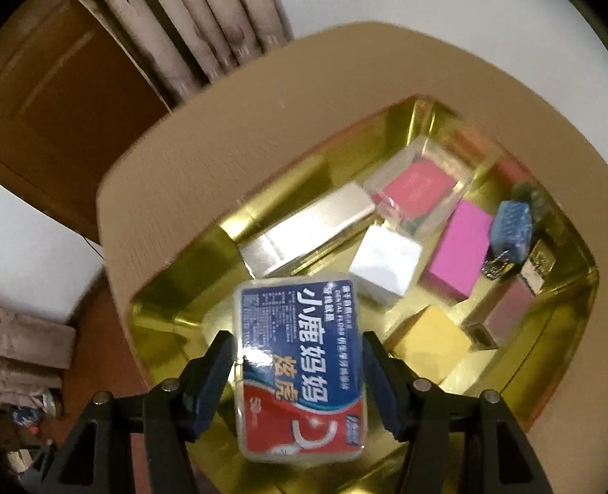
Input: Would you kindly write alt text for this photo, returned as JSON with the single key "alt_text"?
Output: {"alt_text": "Two black gripper fingers on either side of a blue and red box in a shiny gold tray holding several small colourful objects."}
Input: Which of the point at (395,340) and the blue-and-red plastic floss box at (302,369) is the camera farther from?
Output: The point at (395,340)
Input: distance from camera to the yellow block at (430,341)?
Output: 12.3 centimetres
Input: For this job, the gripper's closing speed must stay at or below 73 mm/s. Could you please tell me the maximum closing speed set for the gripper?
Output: 73 mm/s
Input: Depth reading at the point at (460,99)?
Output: 23.0 centimetres
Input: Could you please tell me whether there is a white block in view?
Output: Yes, there is.
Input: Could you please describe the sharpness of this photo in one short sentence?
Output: The photo is somewhat soft and grainy, without crisp fine detail.
